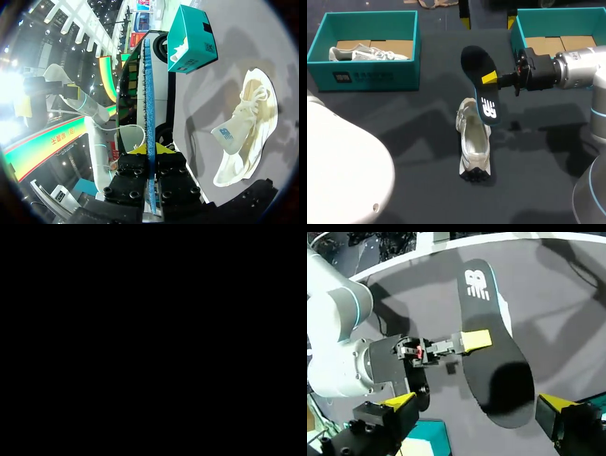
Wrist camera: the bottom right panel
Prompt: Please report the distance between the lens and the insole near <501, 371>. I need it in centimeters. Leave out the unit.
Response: 21.4

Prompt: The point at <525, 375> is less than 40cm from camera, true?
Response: Yes

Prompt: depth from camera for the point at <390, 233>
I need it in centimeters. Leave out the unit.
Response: 145.1

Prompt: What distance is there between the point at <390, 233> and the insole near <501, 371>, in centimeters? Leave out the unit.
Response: 195.9

